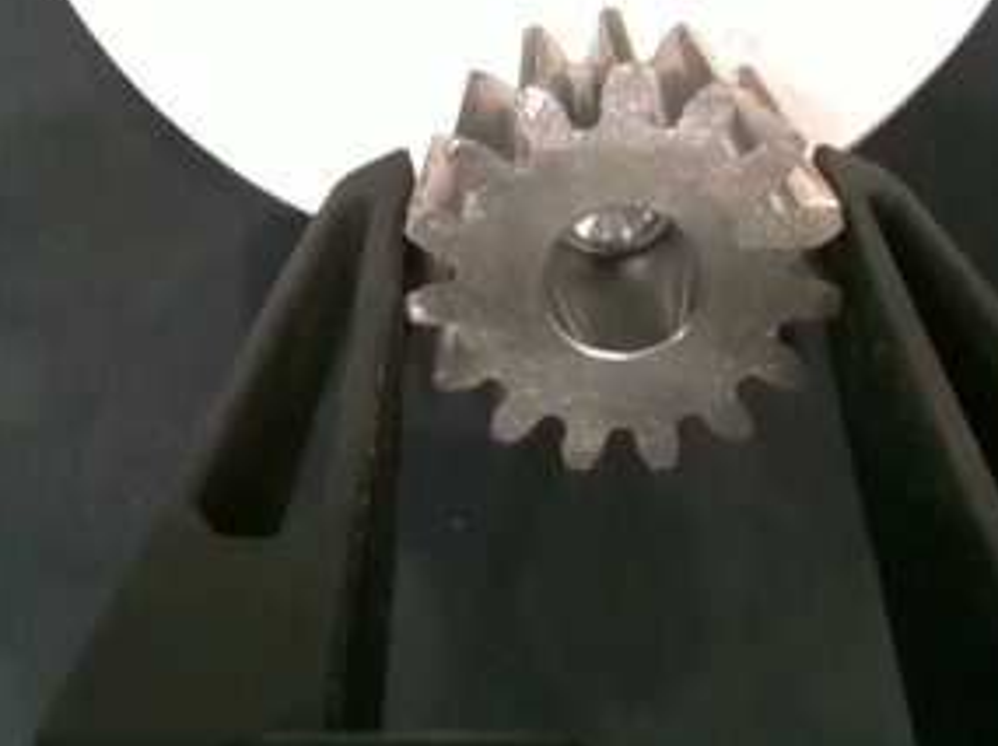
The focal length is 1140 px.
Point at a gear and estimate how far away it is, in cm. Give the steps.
Pixel: (677, 271)
Opposite edges: (543, 417), (713, 60)
Apparent size = √((713 - 543)² + (417 - 60)²) = 395 px
Physical size ≈ 3.8 cm
Distance from the camera = focal length × physical size / apparent size = 1140 × 3.8 / 395 = 11.0 cm
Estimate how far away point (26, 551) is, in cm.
19.3
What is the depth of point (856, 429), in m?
0.104
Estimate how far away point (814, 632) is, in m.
0.180
